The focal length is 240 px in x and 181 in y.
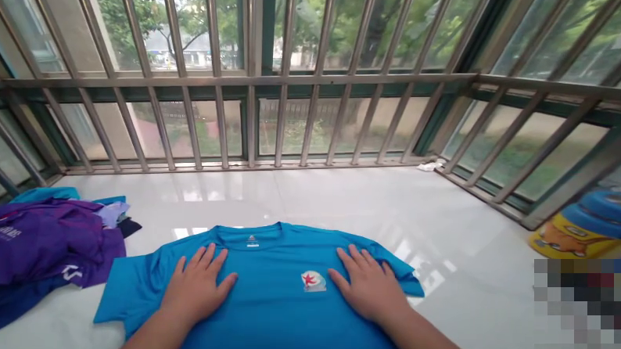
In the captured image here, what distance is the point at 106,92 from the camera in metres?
0.61

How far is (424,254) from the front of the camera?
1.26 metres

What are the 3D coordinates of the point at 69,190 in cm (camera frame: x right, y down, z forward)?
(-72.1, 7.3, 59.0)

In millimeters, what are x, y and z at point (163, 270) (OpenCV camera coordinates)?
(-316, 277, 491)

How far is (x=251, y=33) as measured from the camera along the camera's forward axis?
1.878 ft

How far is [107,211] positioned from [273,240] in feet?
1.51

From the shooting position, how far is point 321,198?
117.4 cm

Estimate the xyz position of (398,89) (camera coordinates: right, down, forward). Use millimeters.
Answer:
(280, -378, 872)

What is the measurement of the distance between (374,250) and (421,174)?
576 mm

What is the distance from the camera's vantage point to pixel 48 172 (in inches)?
27.55

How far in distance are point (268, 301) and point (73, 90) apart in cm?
89.3

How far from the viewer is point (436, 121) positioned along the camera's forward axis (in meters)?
1.05

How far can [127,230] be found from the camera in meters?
0.55

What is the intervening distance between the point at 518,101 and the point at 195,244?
3.377 feet

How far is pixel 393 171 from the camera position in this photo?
1.09 meters

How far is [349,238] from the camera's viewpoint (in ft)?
2.19
